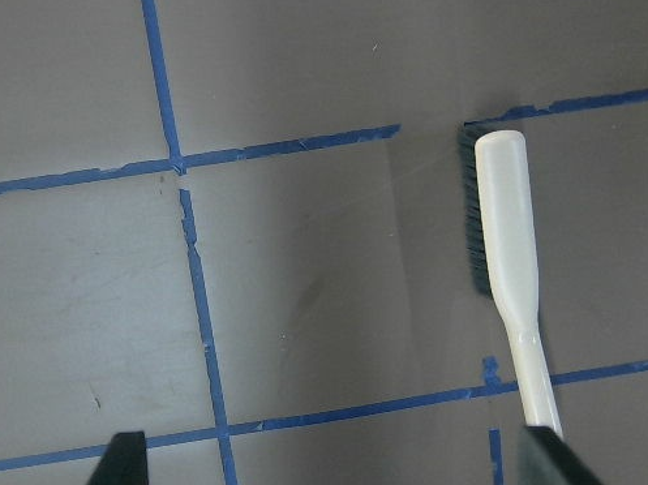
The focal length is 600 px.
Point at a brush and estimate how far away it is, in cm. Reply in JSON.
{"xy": [500, 211], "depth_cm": 45.8}
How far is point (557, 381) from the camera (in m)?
0.538
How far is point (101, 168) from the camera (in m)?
0.490
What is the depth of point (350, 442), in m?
0.540
